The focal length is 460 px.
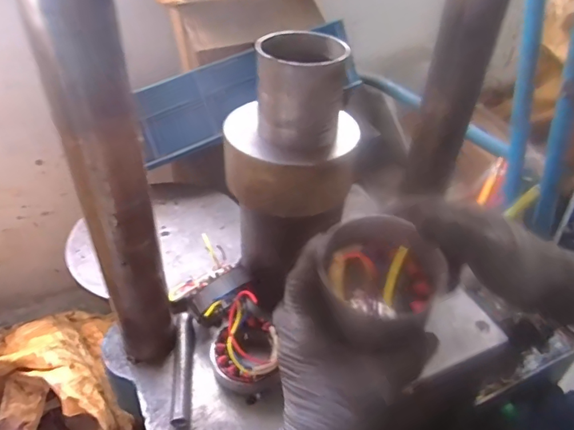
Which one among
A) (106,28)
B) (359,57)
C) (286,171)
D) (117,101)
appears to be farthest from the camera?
(359,57)

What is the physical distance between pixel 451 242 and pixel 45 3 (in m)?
0.329

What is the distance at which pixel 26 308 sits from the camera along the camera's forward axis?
1119mm

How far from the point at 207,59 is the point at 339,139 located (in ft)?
1.266

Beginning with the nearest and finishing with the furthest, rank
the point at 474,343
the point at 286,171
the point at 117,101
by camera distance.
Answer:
the point at 117,101, the point at 286,171, the point at 474,343

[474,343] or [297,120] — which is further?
[474,343]

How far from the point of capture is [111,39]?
0.334 meters

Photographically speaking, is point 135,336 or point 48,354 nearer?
point 135,336

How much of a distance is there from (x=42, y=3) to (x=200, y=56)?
0.489 metres

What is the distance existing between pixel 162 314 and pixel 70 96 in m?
0.278

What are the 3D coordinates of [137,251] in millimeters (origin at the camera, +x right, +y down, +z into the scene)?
(-150, 37, 458)

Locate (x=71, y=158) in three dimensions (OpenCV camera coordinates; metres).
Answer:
(-0.179, -0.047, 0.381)

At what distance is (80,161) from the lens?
0.381 metres

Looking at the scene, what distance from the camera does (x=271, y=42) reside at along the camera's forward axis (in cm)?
45.2

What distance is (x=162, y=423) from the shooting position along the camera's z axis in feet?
1.641

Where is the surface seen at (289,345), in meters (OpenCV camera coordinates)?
(0.002, 0.101, 0.357)

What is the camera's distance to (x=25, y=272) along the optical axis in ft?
3.519

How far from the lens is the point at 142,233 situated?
0.454 metres

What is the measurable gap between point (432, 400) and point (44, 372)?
0.631m

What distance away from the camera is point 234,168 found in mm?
495

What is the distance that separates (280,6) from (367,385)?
67.4cm

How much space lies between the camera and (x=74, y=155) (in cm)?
37.8

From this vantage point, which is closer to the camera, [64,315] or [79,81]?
[79,81]
